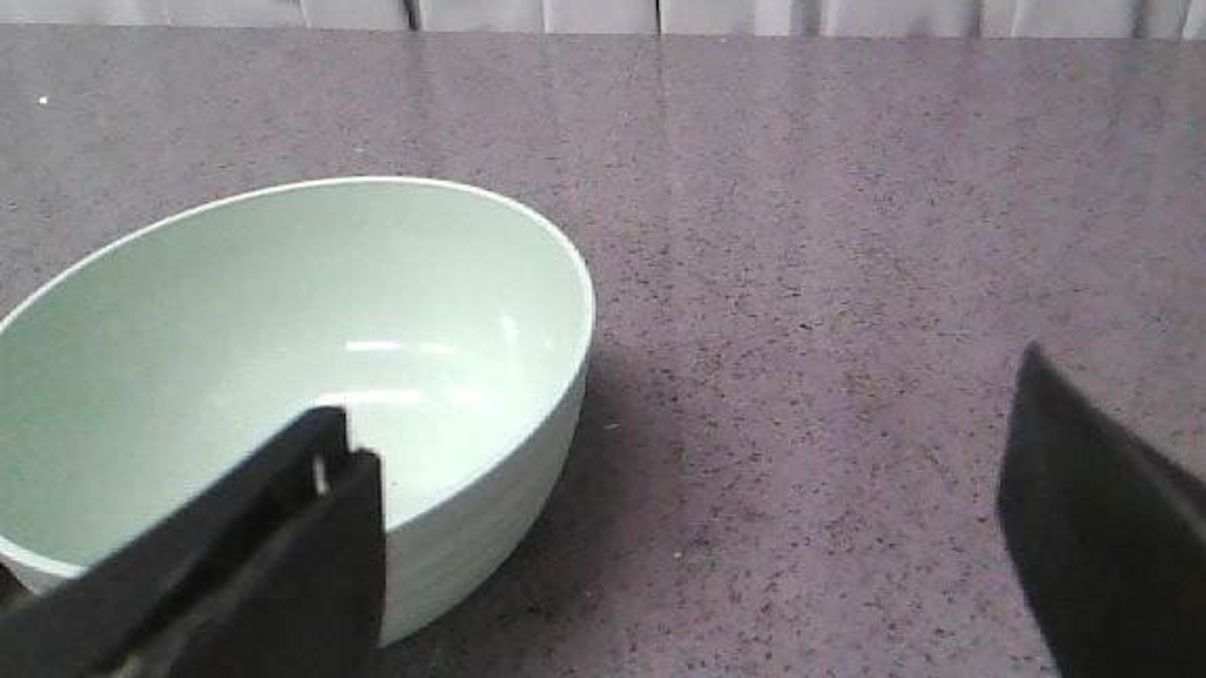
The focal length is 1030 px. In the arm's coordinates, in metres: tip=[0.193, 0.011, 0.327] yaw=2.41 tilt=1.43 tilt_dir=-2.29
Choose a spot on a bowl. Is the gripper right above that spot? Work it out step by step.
Bowl: pixel (426, 307)
Spot straight below the gripper: below the image
Error right in the image ≈ -0.116 m
Error up in the image ≈ 0.268 m
Image right, in the arm's axes = (cos(yaw), sin(yaw)) = (cos(2.41), sin(2.41)) = (-0.744, 0.668)
Image up, in the arm's axes = (-sin(yaw), cos(yaw)) = (-0.668, -0.744)
Move = error right × image right + error up × image up = -0.116 × (-0.744, 0.668) + 0.268 × (-0.668, -0.744) = (-0.093, -0.277) m
Goal = tip + move = (0.193, 0.011) + (-0.093, -0.277) = (0.100, -0.266) m
Distance to move = √((-0.093)² + (-0.277)²) = 0.292 m
Lined up (within 0.02 m)? 0.292 ≥ 0.02, so no
